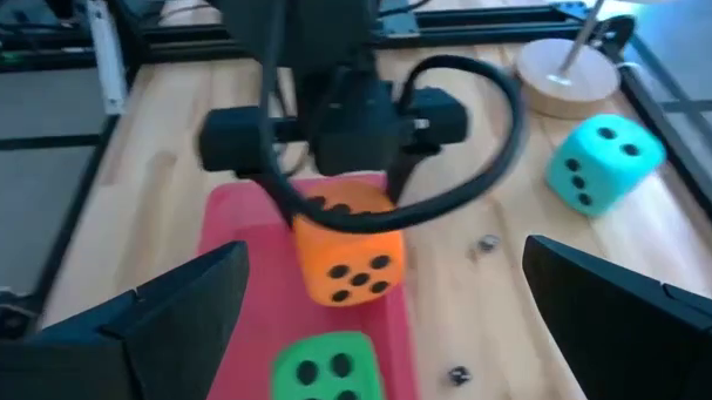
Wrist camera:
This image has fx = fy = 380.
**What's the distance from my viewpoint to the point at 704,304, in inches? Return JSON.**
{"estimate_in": 2.6}

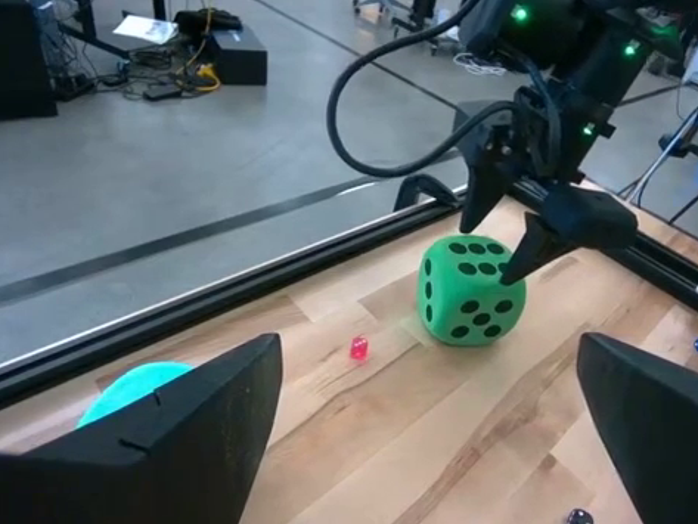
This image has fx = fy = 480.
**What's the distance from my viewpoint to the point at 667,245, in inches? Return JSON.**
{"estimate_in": 24.7}

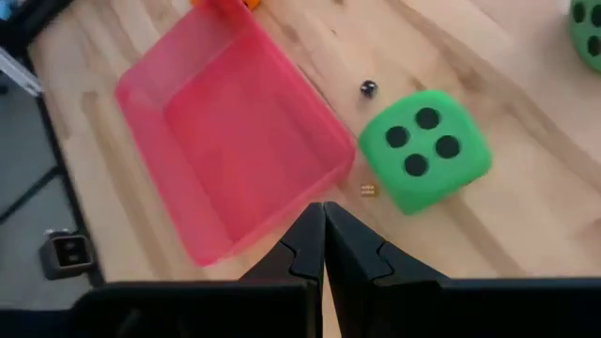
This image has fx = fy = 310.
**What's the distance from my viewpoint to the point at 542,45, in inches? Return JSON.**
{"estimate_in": 11.0}

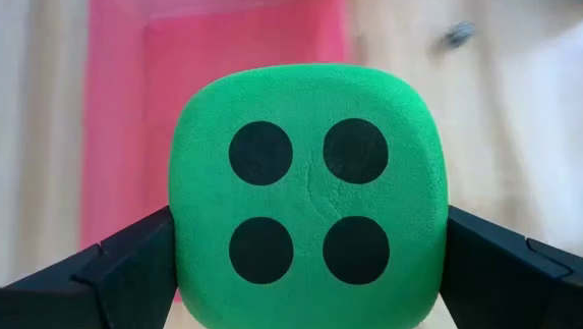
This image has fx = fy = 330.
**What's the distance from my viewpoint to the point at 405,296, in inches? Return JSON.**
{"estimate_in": 3.3}

